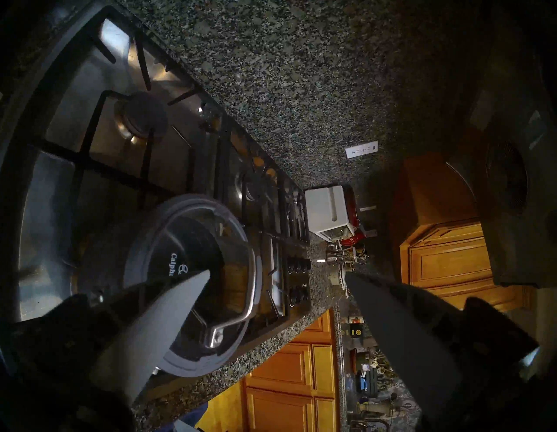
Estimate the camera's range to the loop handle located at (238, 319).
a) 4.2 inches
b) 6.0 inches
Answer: b) 6.0 inches
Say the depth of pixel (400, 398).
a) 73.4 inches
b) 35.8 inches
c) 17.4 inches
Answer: a) 73.4 inches
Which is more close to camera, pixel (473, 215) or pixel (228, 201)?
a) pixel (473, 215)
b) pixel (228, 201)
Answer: b) pixel (228, 201)
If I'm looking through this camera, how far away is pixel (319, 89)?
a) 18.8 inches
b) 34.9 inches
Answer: a) 18.8 inches
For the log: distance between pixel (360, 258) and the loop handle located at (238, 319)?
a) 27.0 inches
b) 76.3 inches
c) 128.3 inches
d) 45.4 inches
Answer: b) 76.3 inches
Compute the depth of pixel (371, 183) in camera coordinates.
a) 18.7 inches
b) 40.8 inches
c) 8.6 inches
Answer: b) 40.8 inches
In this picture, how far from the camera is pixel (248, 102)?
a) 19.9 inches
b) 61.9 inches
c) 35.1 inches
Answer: a) 19.9 inches
